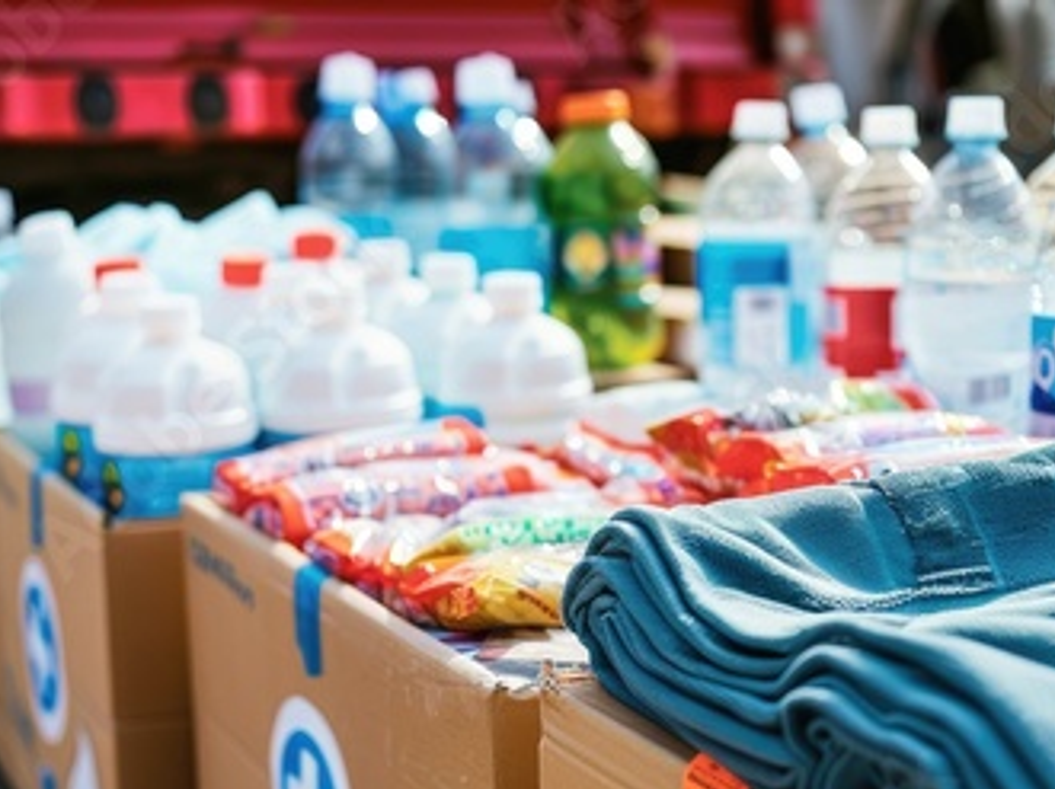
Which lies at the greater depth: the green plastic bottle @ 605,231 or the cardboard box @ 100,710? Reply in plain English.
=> The green plastic bottle, I'd say.
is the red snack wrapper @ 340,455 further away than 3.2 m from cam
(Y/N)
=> N
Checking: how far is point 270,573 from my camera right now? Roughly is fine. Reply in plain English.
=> It's roughly 1.6 m from the lens.
